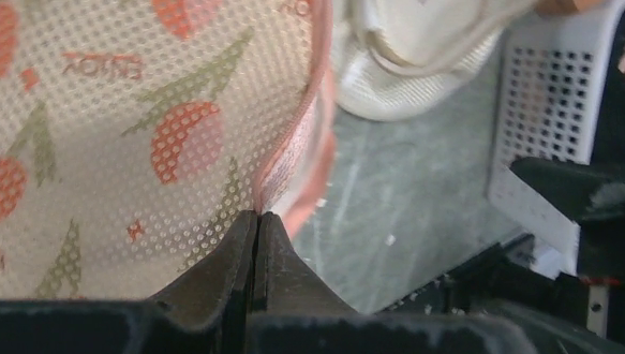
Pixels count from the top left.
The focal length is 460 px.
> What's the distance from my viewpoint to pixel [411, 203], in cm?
44.2 cm
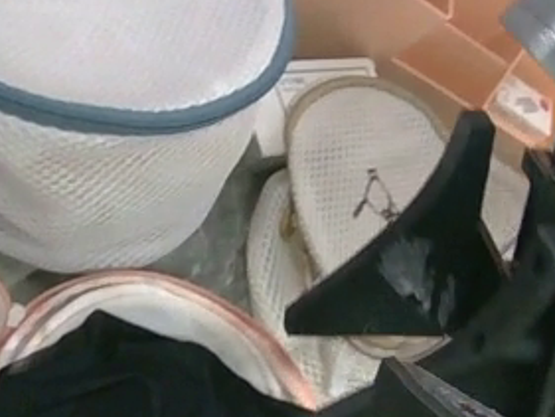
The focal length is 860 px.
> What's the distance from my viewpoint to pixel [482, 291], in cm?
36.8 cm
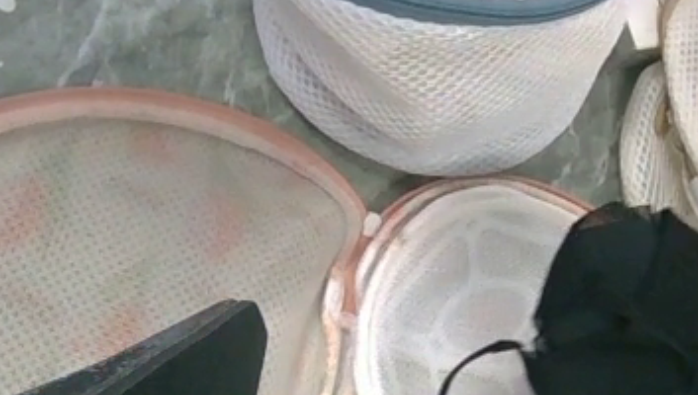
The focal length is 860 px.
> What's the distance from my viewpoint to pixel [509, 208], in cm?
37.5 cm
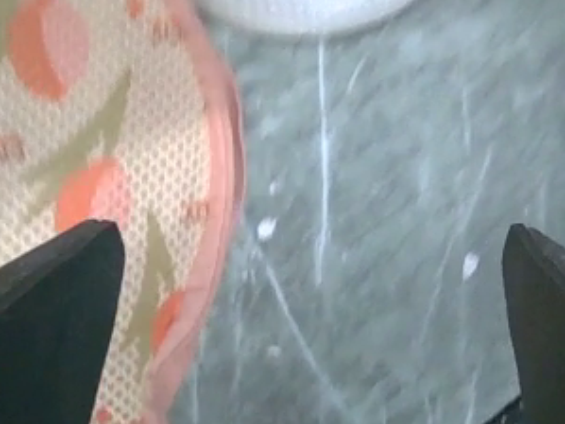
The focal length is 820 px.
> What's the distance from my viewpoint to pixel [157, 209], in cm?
24.4 cm
